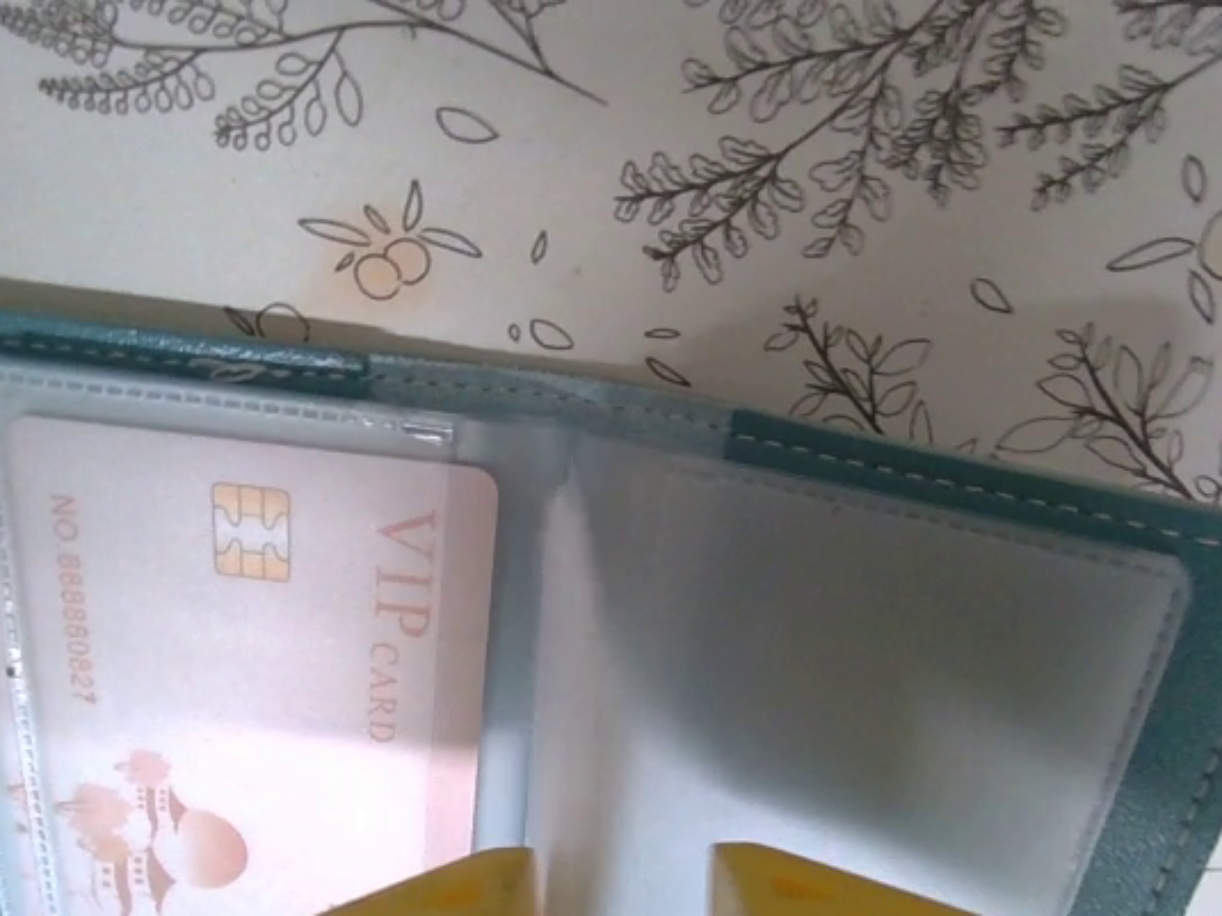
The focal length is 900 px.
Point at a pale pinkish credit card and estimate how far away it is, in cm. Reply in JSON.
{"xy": [250, 615], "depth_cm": 10.5}
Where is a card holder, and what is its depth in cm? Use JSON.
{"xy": [905, 722], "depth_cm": 10.7}
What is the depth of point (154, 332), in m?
0.101
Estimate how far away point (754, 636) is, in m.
0.106
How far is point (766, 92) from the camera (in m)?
0.093
